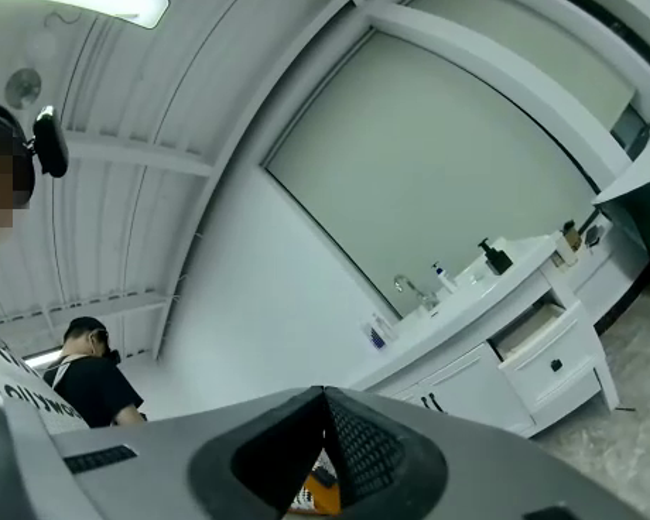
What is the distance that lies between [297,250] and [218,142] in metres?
1.22

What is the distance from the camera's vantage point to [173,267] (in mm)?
2218

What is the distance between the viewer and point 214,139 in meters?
1.67

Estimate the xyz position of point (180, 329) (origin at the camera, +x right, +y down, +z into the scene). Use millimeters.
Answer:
(-2037, 939, 2562)

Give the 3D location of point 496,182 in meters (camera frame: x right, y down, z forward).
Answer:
(1.010, -0.481, 1.041)

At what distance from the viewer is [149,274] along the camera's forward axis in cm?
215.4

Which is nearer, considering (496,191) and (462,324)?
(462,324)

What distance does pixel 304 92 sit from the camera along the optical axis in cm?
155.8

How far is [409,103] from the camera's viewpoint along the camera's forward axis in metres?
1.25

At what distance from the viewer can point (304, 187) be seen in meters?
1.66

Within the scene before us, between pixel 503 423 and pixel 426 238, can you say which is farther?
pixel 426 238

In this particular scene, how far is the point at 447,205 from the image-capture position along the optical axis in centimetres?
118.7

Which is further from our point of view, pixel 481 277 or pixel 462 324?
pixel 481 277

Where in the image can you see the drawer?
(548,339)

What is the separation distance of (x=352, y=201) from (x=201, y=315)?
205.5 centimetres

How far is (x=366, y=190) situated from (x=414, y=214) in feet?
1.20

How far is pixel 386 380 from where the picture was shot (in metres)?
0.74

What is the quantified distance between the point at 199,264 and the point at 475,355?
2467 mm
